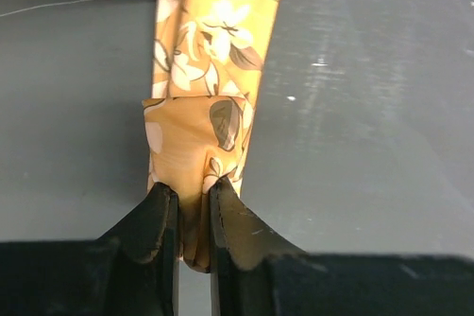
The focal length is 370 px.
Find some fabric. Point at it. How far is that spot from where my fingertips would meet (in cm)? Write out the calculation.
Where the fingertips would meet: pixel (196, 177), depth ≈ 14.9 cm
Fabric: pixel (214, 23), depth ≈ 13.5 cm
Ahead = object depth − fingertip depth = 13.5 − 14.9 = -1.4 cm
Right of the fingertips ≈ 0.7 cm
Down from the fingertips ≈ -5.8 cm
Distance = √(ahead² + right² + down²) = √((-1.4)² + 0.7² + (-5.8)²) = 6.0 cm
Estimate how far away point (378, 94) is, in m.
0.143
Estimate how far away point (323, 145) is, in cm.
14.9
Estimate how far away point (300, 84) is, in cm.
14.4
